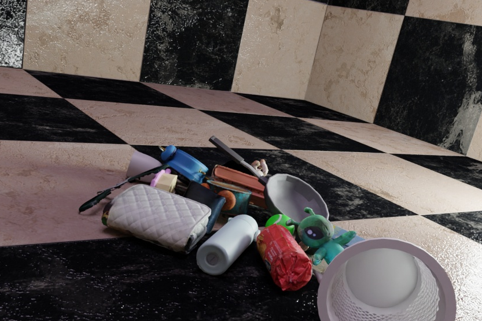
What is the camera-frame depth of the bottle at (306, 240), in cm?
116.9
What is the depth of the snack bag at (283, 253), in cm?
102.4
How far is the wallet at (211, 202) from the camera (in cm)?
117.6
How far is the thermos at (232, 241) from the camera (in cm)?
105.5
